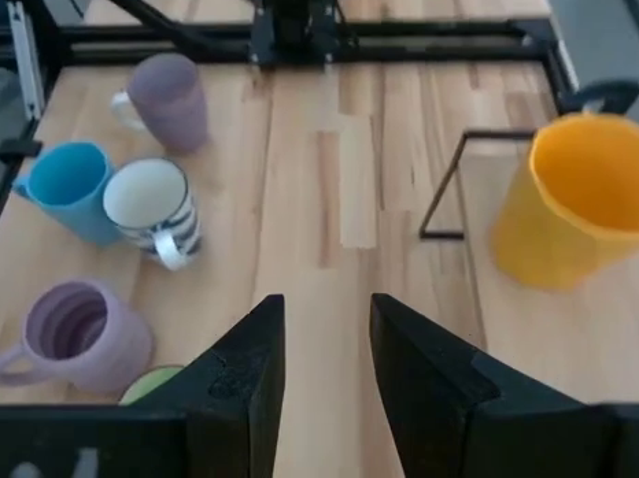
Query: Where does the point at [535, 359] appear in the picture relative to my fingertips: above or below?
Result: below
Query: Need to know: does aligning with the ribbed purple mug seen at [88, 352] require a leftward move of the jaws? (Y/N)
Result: Y
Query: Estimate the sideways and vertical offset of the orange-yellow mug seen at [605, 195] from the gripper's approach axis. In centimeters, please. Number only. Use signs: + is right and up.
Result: [+20.3, -2.4]
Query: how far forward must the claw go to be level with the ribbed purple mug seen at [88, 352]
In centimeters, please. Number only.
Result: 20.8
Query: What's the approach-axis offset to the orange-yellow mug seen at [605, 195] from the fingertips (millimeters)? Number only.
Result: 194
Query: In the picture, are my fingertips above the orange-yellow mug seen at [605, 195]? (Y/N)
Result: N
